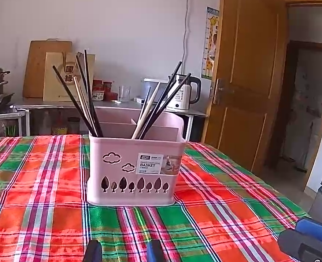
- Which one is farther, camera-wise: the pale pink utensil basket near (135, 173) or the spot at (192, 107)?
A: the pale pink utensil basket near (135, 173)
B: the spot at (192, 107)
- B: the spot at (192, 107)
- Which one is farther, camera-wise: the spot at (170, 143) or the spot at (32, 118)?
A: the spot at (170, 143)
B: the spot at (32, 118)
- B: the spot at (32, 118)
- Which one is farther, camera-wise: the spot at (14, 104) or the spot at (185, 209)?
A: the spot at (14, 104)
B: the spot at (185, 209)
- A: the spot at (14, 104)
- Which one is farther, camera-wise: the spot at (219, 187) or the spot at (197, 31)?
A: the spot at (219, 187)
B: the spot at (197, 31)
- B: the spot at (197, 31)
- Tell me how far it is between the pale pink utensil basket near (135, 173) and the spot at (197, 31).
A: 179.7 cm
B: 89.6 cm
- A: 179.7 cm
